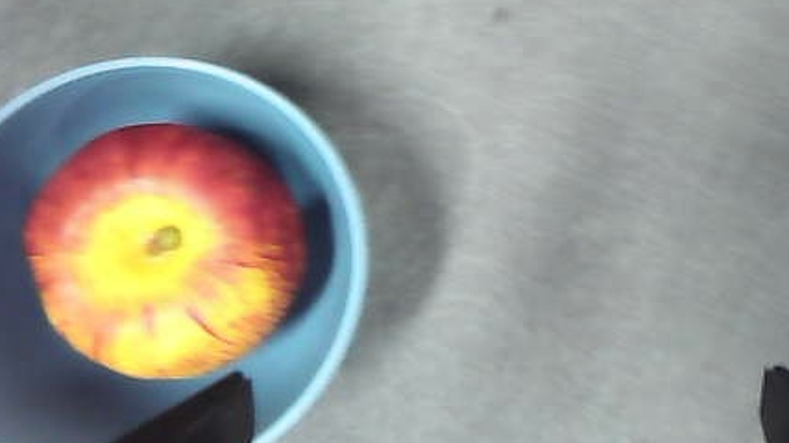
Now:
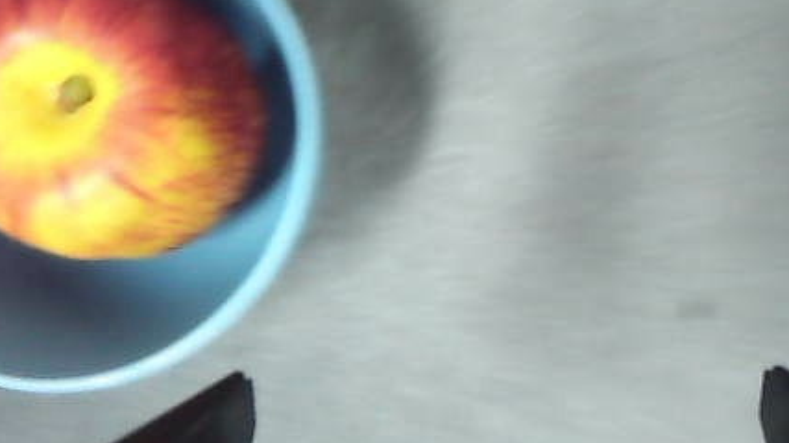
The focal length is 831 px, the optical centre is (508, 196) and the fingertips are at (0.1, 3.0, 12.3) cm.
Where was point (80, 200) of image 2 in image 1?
[156, 331]
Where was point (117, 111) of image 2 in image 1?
[201, 260]
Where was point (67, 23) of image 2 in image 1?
[170, 182]
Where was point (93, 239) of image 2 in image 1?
[158, 363]
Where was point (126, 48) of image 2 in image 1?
[216, 208]
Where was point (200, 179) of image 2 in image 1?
[255, 319]
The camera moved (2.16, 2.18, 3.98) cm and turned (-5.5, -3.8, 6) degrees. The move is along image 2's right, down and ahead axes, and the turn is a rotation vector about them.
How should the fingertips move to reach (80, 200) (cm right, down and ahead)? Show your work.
Same point in image 1: (156, 331)
Lens distortion: small
Corrected for the turn = (156, 331) rotated by (5.5, 3.8, -6) degrees = (234, 280)
Shift in x = 234 - 80 = 154 px
Pixels from centre = 234 - 508 = -274 px
Depth = (focal length · move right - pixels from centre · move ahead) / shift = (831 · 2.16 - (-274) · 3.98) / 154 = (1794.96 - (-1090.52)) / 154 = 2885.48 / 154 = 18.7 cm
Right of the camera = (x - centre x) · depth / focal length = (80 - 508) · 18.7 / 831 = -9.6 cm
Down from the camera = (y - centre y) · depth / focal length = (200 - 196) · 18.7 / 831 = 0.1 cm
From the fingertips = (right, down, depth) - fingertips = (-9.6, 0.1, 18.7) - (0.1, 3.0, 12.3) = (-9.7, -2.9, 6.4) cm
Between the fingers? no
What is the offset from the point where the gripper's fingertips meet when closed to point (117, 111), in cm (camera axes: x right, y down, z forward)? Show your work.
Same point in image 1: (201, 260)
Lens distortion: small
Corrected for the turn = (201, 260) rotated by (5.5, 3.8, -6) degrees = (267, 208)
Shift in x = 267 - 117 = 150 px
Pixels from centre = 267 - 508 = -241 px
Depth = (focal length · move right - pixels from centre · move ahead) / shift = (831 · 2.16 - (-241) · 3.98) / 150 = (1794.96 - (-959.18)) / 150 = 2754.14 / 150 = 18.4 cm
Right of the camera = (x - centre x) · depth / focal length = (117 - 508) · 18.4 / 831 = -8.7 cm
Down from the camera = (y - centre y) · depth / focal length = (111 - 196) · 18.4 / 831 = -1.9 cm
From the fingertips = (right, down, depth) - fingertips = (-8.7, -1.9, 18.4) - (0.1, 3.0, 12.3) = (-8.8, -4.9, 6.1) cm
Between the fingers? no
